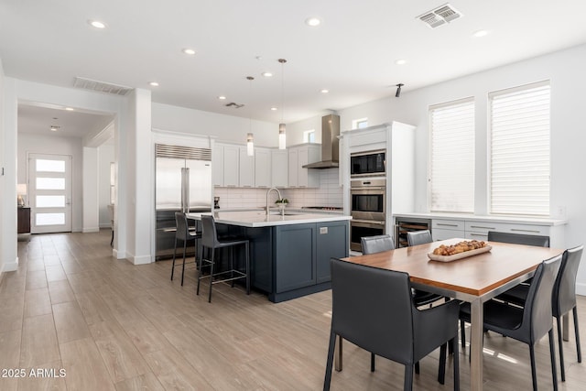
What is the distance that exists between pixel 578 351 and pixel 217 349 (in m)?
2.62

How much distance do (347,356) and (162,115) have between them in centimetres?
569

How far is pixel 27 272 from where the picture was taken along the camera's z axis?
503 centimetres

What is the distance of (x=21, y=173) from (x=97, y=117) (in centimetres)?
418

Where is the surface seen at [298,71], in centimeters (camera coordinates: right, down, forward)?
(8, -175, 473)

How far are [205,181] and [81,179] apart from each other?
649cm

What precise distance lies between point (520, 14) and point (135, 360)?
14.7 ft

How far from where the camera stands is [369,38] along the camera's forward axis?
372 cm

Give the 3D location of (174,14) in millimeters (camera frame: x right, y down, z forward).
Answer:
(-1136, -1737, 3197)

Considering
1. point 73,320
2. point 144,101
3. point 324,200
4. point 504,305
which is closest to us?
point 504,305

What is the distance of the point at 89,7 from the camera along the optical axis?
121 inches

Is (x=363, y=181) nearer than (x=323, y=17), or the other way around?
(x=323, y=17)

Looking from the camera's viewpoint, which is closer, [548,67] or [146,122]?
[548,67]

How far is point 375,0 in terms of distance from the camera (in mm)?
2980

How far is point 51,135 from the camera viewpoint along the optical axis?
10047 millimetres

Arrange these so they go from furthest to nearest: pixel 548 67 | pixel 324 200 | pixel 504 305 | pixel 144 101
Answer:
pixel 324 200, pixel 144 101, pixel 548 67, pixel 504 305

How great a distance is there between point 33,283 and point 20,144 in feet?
23.8

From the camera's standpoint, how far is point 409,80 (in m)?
5.08

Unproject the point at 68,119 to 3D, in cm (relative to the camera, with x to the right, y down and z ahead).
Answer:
(-527, -178, 782)

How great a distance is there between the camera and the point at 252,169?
23.9ft

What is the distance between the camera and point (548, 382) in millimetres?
2113

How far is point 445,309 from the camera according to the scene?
1.74 m

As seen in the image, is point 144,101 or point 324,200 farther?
point 324,200
